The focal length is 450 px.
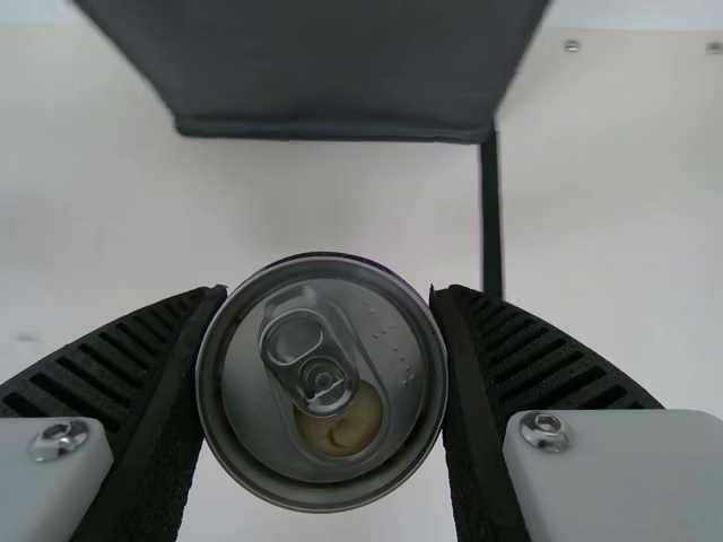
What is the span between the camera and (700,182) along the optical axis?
1.332 feet

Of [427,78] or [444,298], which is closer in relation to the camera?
[444,298]

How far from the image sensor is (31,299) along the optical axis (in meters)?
0.393

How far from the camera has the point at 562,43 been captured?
0.436m

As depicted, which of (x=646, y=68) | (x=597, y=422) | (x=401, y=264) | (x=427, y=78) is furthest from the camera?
(x=646, y=68)

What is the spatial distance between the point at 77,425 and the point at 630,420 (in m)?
0.083

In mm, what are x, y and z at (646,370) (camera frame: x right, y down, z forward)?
(242, 85, 373)

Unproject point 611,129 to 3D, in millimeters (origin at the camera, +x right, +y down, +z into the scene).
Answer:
(237, -134, 418)

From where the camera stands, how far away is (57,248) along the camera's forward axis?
1.319ft

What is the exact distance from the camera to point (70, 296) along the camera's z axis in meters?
0.393

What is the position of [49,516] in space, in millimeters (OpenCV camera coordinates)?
(-40, 31, 56)

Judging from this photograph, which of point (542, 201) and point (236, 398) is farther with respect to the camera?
point (542, 201)

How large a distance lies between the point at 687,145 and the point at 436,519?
40.7 cm

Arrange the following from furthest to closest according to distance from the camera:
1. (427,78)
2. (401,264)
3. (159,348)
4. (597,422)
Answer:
(401,264)
(427,78)
(159,348)
(597,422)

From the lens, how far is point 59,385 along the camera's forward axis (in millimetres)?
77

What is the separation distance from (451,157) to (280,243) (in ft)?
0.580

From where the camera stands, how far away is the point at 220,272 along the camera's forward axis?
39.5 centimetres

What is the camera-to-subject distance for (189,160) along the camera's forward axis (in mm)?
417

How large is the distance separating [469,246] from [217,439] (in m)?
0.334

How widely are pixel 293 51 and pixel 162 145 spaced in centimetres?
18.8

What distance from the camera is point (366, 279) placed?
0.324ft

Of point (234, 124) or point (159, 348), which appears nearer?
point (159, 348)

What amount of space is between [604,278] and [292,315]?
1.228ft
